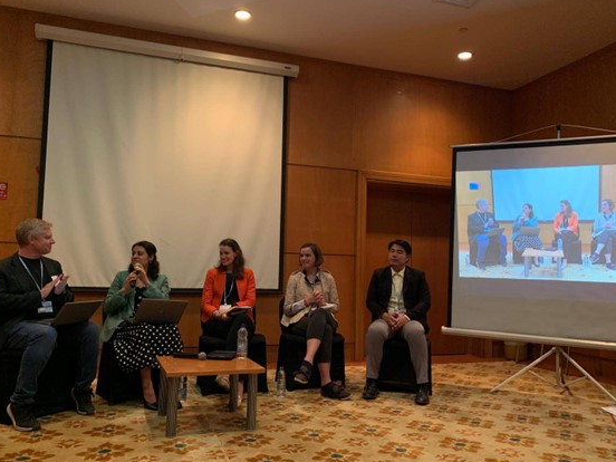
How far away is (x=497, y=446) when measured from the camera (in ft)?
8.97

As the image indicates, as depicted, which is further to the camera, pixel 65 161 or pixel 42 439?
pixel 65 161

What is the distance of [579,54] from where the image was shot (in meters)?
5.04

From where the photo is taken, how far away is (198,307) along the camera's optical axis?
4663 millimetres

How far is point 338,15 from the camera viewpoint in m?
4.35

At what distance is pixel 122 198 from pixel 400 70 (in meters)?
3.17

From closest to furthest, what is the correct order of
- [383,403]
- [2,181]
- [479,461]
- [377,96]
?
[479,461] < [383,403] < [2,181] < [377,96]

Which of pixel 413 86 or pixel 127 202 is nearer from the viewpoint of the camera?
pixel 127 202

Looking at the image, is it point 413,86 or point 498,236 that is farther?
point 413,86

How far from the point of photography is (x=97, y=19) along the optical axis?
14.8 feet

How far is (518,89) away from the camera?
5960mm

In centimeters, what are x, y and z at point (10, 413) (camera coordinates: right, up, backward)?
(-162, -100, -276)

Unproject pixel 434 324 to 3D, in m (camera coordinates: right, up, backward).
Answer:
(1.46, -1.08, -5.90)

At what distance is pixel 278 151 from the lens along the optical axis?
196 inches

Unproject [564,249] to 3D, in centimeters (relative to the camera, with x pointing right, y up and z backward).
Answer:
(189, -14, -378)

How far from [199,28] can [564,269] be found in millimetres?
3677

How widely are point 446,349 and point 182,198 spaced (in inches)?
134

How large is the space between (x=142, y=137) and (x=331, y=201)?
191cm

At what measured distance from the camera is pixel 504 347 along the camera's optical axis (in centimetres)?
556

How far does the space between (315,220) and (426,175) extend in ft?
4.55

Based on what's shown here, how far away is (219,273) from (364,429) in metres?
1.67

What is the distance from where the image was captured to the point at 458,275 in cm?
413

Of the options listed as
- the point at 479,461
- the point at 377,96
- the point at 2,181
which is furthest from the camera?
the point at 377,96
